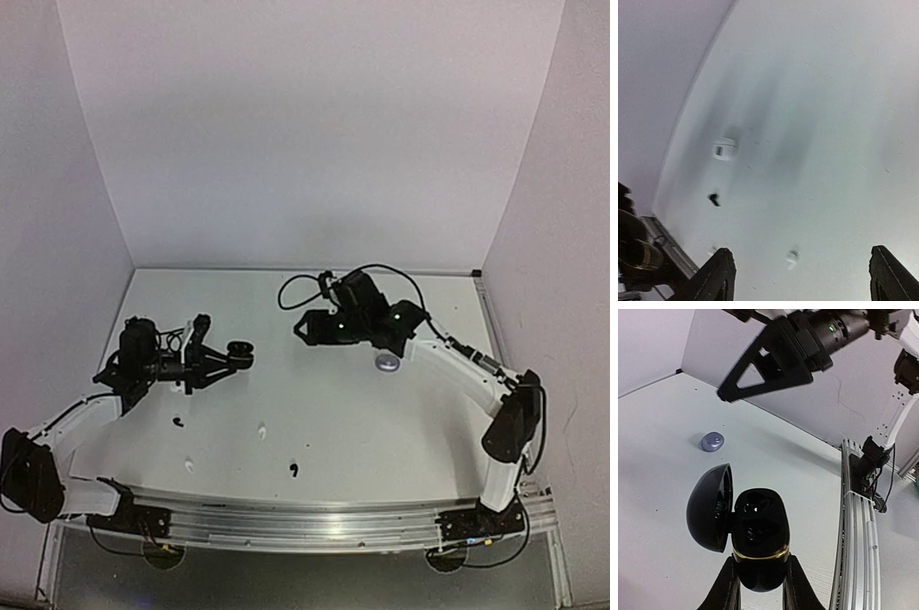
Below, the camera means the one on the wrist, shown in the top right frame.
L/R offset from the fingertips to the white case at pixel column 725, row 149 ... Left: 15.2 cm.
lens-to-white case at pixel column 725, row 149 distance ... 44.9 cm.
